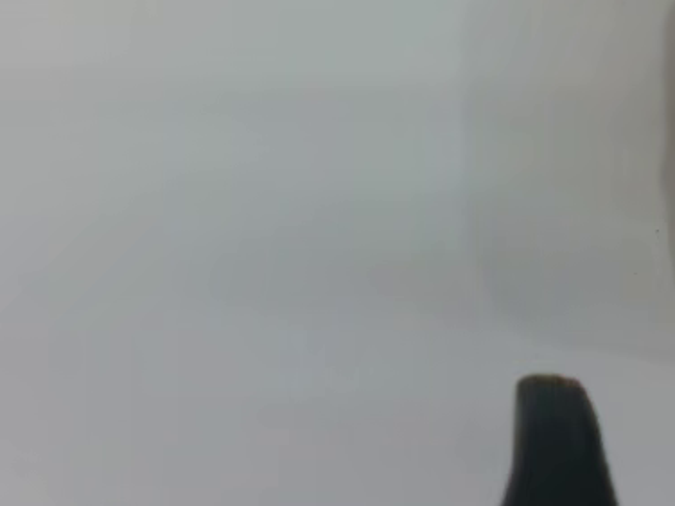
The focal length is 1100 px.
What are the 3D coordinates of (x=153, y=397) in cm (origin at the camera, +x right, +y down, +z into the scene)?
(-8.2, 6.5, 50.4)

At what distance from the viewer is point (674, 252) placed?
51.0cm

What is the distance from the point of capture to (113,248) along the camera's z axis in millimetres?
537

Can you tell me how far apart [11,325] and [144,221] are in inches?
3.02

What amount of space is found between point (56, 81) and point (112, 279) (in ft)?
0.396

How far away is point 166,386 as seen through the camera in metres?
0.505

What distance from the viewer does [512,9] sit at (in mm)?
578

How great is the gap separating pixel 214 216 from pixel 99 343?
0.080 metres

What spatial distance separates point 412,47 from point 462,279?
5.32 inches

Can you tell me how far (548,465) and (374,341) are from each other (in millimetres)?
403

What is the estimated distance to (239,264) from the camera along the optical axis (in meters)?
0.528

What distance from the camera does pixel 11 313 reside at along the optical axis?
0.527 m

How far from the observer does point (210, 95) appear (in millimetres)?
570

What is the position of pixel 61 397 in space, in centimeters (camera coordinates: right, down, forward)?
(-12.3, 6.4, 50.7)

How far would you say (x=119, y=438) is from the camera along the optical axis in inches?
19.56

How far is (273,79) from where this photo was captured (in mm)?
571

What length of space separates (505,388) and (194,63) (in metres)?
0.236

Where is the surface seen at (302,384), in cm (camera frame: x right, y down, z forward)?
(-1.6, 5.9, 50.0)
